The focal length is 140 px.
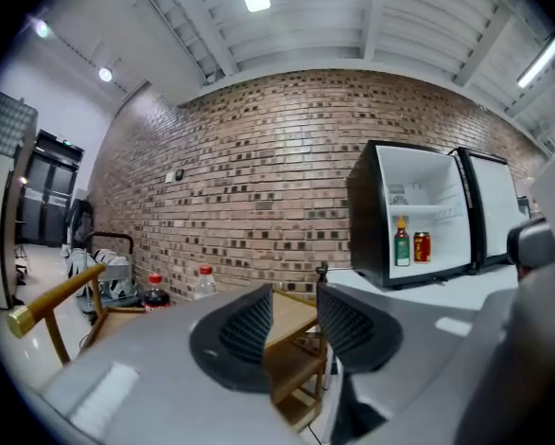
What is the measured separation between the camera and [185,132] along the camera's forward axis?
1.188 metres

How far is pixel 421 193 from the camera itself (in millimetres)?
483

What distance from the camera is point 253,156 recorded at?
938mm

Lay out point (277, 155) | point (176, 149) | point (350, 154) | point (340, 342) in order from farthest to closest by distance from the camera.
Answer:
point (176, 149) > point (277, 155) > point (350, 154) > point (340, 342)

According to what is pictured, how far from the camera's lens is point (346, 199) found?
75.7cm

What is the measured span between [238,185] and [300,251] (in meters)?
0.591

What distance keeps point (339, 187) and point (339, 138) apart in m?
0.351

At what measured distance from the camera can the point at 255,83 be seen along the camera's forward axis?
1042 mm

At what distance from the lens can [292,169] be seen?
85.6 cm

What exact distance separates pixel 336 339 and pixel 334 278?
514 millimetres

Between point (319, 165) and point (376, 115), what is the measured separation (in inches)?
24.94

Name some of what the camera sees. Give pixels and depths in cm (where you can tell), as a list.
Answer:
- small fridge [363, 221]: 49.6 cm
- dark cola bottle [156, 293]
- clear water bottle [203, 283]

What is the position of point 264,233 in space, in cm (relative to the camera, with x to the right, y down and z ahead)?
(-8.0, 6.6, 86.6)

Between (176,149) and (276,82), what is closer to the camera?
(276,82)

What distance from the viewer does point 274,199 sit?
0.868 m

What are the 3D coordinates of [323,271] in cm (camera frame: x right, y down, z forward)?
(21.1, 22.9, 62.6)

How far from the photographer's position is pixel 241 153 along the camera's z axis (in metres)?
0.968

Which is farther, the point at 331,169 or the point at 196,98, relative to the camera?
the point at 196,98
